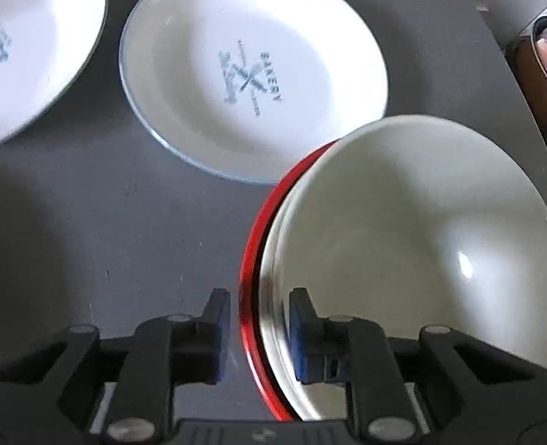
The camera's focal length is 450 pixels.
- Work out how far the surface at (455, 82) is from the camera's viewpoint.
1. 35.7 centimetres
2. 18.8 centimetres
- 1
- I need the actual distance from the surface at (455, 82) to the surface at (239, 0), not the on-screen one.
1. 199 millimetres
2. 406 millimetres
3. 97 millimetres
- 1
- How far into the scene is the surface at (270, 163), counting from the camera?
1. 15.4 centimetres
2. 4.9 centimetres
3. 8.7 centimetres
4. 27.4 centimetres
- 4
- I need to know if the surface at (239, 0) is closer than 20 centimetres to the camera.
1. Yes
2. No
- 2
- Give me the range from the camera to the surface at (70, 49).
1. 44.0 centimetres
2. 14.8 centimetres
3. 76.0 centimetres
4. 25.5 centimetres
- 4
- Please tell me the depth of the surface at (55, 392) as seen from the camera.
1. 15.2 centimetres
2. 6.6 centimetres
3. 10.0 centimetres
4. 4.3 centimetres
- 2
